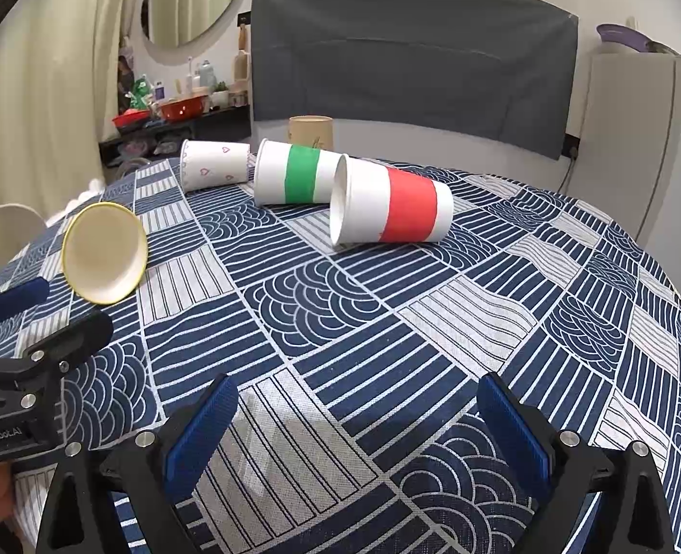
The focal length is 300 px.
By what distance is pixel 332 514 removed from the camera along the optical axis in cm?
8.9

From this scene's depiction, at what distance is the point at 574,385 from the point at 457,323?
89mm

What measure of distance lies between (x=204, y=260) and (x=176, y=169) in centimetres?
36.8

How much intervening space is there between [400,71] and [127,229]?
941 mm

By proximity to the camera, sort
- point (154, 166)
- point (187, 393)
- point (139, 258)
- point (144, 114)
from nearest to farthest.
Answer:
1. point (187, 393)
2. point (139, 258)
3. point (154, 166)
4. point (144, 114)

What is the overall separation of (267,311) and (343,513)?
0.125m

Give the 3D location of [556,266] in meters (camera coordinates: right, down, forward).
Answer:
(0.211, -0.013, 0.236)

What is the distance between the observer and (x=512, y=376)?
13.9cm

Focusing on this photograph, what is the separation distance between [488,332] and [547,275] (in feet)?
0.377

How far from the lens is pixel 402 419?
12.5 centimetres

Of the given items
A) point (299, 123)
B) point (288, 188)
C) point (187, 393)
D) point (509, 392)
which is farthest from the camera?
point (299, 123)

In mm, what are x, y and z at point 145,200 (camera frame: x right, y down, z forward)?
(-281, -113, 350)

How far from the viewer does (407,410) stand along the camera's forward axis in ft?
0.421

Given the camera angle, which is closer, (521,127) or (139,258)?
(139,258)

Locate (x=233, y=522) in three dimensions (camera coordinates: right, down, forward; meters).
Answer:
(-0.044, 0.096, 0.082)

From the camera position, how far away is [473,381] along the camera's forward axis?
140 millimetres

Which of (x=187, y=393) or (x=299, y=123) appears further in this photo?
(x=299, y=123)

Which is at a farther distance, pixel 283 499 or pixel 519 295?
pixel 519 295

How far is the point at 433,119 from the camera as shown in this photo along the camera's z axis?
0.853 meters

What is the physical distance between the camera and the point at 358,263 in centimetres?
22.4

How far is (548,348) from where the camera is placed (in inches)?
6.09

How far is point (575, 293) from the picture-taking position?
201mm

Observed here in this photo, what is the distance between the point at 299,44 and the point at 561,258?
3.384 ft
